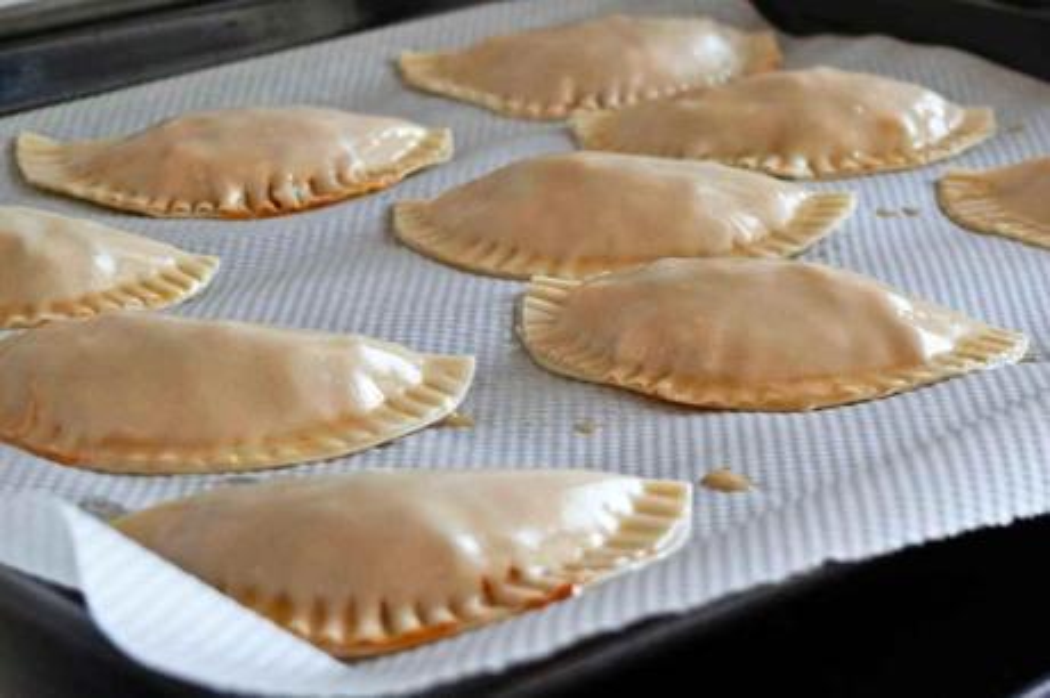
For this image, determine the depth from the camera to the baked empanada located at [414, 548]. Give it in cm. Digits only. 66
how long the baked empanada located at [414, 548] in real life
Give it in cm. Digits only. 12
